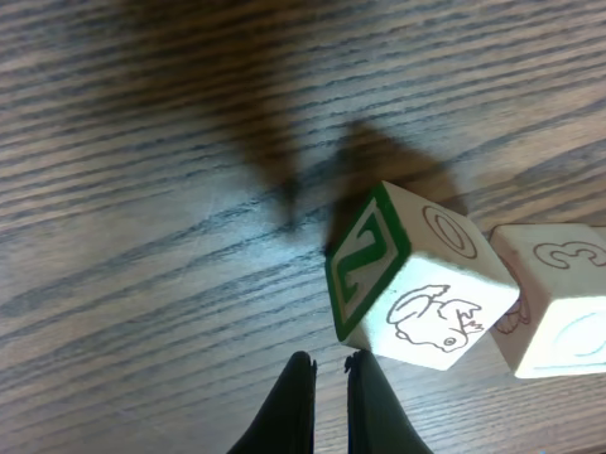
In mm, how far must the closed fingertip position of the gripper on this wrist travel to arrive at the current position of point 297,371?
16

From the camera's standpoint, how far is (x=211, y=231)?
107mm

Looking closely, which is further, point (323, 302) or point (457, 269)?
point (323, 302)

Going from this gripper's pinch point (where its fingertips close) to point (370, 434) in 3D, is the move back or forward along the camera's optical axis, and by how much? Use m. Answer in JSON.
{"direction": "back", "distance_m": 0.036}

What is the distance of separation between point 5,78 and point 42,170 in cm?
2.0

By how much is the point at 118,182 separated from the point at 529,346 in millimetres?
106

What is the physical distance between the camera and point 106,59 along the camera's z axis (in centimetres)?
8.2

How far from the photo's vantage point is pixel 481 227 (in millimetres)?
112

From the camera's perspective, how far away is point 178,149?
93 millimetres

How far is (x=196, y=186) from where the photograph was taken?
0.325ft

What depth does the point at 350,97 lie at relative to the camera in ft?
0.292

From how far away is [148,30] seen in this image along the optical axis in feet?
0.261

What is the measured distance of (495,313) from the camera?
88mm

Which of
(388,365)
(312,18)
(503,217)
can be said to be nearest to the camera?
(312,18)

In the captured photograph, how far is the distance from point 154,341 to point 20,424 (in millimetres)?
66

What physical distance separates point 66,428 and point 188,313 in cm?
7.6

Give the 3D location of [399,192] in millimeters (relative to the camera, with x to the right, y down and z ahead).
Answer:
(23, -8, 99)

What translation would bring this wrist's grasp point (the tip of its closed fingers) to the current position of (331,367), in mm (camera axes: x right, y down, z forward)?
(5, 15, 48)

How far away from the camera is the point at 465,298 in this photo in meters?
0.085

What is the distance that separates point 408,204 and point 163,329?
0.269 feet

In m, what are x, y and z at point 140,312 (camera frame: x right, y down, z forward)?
(-0.047, 0.025, 0.121)

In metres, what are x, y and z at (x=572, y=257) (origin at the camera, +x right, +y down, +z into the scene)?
(0.069, 0.008, 0.100)

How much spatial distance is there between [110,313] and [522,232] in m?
0.118

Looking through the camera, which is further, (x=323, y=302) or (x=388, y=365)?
(x=388, y=365)

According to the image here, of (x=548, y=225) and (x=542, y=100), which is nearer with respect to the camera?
(x=542, y=100)

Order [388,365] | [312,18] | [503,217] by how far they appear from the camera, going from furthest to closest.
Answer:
[388,365] → [503,217] → [312,18]

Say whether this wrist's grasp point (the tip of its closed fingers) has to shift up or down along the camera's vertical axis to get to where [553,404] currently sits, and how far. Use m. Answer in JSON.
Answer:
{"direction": "down", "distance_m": 0.043}
